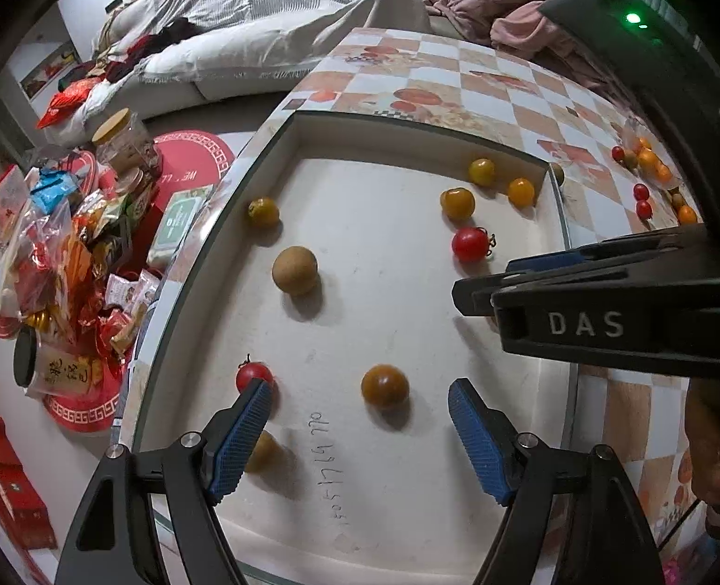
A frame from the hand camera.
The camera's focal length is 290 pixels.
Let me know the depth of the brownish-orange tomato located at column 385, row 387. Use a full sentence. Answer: From the lens, the brownish-orange tomato located at column 385, row 387 is about 4.9 in away.
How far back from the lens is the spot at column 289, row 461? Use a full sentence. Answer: The distance from the camera to the spot at column 289, row 461 comes out to 5.0 in.
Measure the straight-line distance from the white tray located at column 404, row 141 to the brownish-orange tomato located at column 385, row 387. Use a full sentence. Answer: The distance of the white tray located at column 404, row 141 from the brownish-orange tomato located at column 385, row 387 is about 7.2 in.
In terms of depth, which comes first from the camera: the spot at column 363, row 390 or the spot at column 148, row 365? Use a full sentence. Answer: Between the spot at column 363, row 390 and the spot at column 148, row 365, the one more in the foreground is the spot at column 363, row 390.
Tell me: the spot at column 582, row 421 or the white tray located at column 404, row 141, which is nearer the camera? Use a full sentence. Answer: Between the spot at column 582, row 421 and the white tray located at column 404, row 141, the one more in the foreground is the spot at column 582, row 421.
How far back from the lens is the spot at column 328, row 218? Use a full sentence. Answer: The estimated depth of the spot at column 328, row 218 from the camera is 7.4 in.
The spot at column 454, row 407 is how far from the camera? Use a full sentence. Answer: The camera is separated from the spot at column 454, row 407 by 4.2 in.
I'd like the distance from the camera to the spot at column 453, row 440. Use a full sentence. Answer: In this image, the depth of the spot at column 453, row 440 is roughly 5.1 in.
